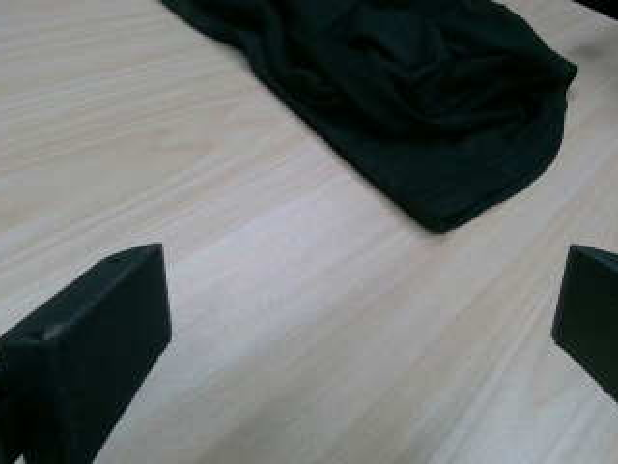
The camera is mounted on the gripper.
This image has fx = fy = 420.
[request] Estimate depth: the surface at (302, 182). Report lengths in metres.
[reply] around 0.195 m
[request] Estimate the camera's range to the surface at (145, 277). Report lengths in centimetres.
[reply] around 8.2 cm
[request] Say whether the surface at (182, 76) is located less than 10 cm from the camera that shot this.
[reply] no
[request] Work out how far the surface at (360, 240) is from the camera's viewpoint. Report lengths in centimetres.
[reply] around 17.7 cm
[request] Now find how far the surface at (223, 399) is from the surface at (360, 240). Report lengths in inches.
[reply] around 3.3 in
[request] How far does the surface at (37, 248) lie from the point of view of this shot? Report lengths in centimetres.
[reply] around 15.5 cm
